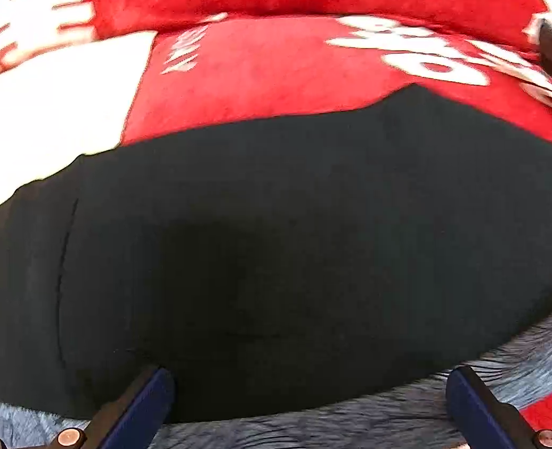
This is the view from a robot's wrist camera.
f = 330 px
the spot at pixel (171,7) z distance from camera (cm): 36.3
more remote of the spot at pixel (451,19) and the spot at pixel (465,94): spot at pixel (451,19)
depth to the spot at pixel (216,108) (cm): 24.5
the spot at pixel (272,31) distance to camera (cm): 34.3
